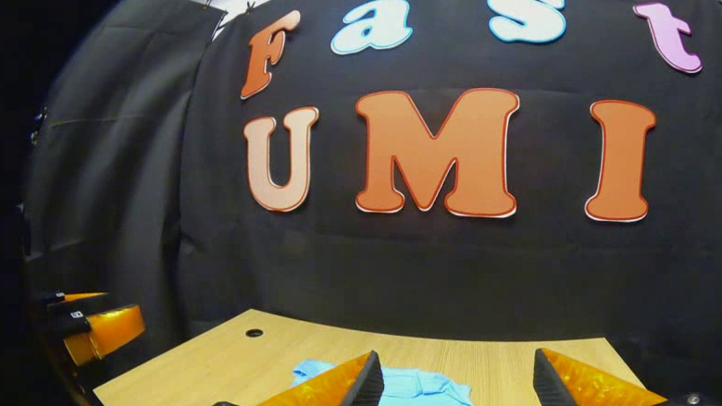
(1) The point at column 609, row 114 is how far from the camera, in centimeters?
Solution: Roughly 43.1 cm.
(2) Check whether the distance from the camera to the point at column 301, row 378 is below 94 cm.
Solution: Yes.
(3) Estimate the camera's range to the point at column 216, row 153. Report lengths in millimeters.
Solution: Roughly 869 mm.
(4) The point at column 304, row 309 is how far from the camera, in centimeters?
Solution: Roughly 82.1 cm.
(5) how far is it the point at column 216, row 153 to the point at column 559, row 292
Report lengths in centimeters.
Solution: Roughly 106.0 cm.
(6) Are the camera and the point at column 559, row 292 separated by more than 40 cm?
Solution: Yes.
